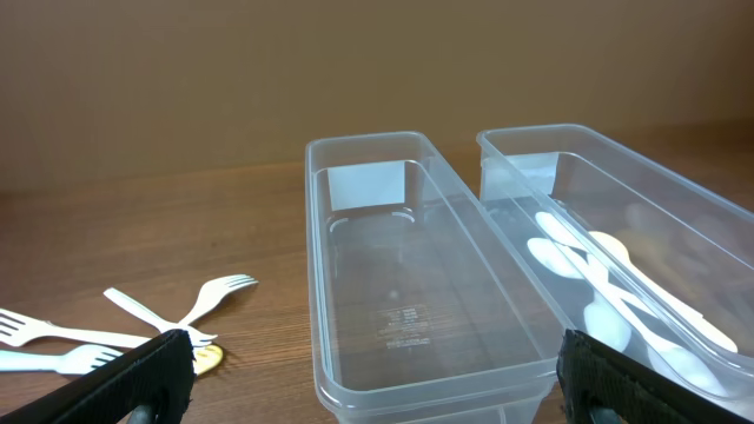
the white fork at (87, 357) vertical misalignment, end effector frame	15.4 centimeters down
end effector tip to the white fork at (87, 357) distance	30.4 centimeters
